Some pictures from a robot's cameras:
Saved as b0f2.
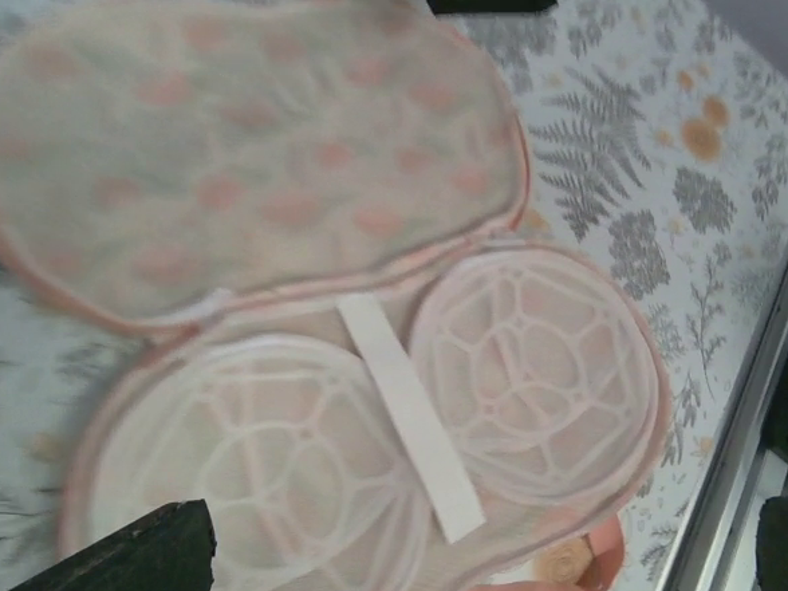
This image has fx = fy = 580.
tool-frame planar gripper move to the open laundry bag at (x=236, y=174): Left by 0.137 metres / up by 0.008 metres.
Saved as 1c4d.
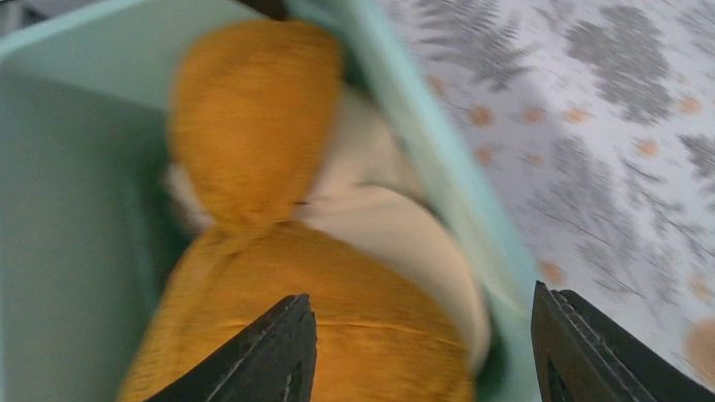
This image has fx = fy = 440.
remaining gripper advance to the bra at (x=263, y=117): 0.151 metres.
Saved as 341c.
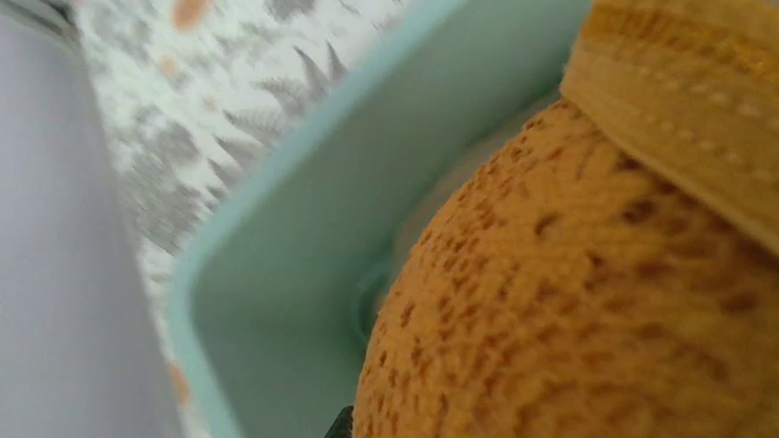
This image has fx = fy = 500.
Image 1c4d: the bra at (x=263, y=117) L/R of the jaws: Left.
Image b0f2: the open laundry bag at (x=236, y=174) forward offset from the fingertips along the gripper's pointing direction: 0.257 metres.
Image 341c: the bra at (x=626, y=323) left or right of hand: Right.
